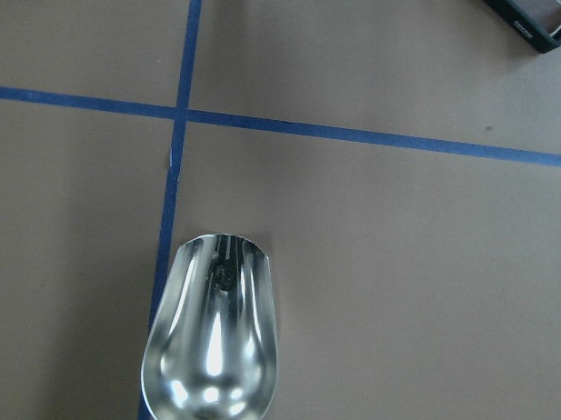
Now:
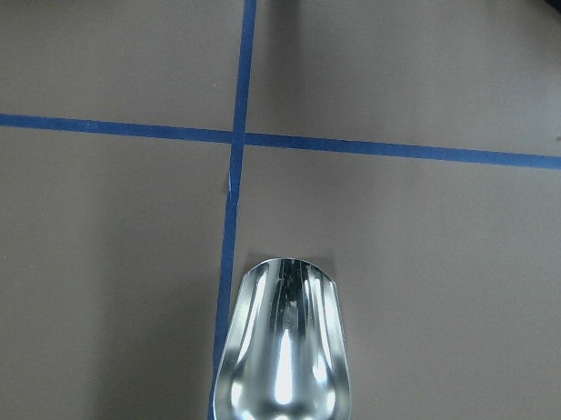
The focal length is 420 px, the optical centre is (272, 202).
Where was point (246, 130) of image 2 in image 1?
[189, 107]
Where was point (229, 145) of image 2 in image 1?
[172, 121]
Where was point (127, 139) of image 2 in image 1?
[69, 111]
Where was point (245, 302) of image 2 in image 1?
[180, 275]
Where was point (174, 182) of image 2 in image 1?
[115, 155]
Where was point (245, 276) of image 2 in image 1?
[178, 250]
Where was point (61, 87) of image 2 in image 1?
[4, 56]
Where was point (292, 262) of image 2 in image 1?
[228, 238]
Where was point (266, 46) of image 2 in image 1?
[212, 26]
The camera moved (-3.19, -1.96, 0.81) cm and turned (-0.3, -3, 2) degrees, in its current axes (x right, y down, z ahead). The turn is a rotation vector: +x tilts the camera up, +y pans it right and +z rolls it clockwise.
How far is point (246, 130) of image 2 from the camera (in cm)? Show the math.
Same point in image 1: (189, 107)
Lens distortion: small
Corrected for the turn = (189, 107) rotated by (0.3, 3, -2) degrees = (208, 108)
Shift in x = 208 - 246 = -38 px
Pixels from centre = 208 - 272 = -64 px
Depth = (focal length * move right - pixels from centre * move ahead) / shift = (420 * (-3.19) - (-64) * 0.81) / (-38) = (-1339.8 - (-51.84)) / (-38) = -1287.96 / (-38) = 33.9 cm
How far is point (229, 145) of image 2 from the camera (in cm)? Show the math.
Same point in image 1: (172, 121)
Lens distortion: small
Corrected for the turn = (172, 121) rotated by (0.3, 3, -2) degrees = (192, 123)
Shift in x = 192 - 229 = -37 px
Pixels from centre = 192 - 272 = -80 px
Depth = (focal length * move right - pixels from centre * move ahead) / shift = (420 * (-3.19) - (-80) * 0.81) / (-37) = (-1339.8 - (-64.8)) / (-37) = -1275 / (-37) = 34.5 cm
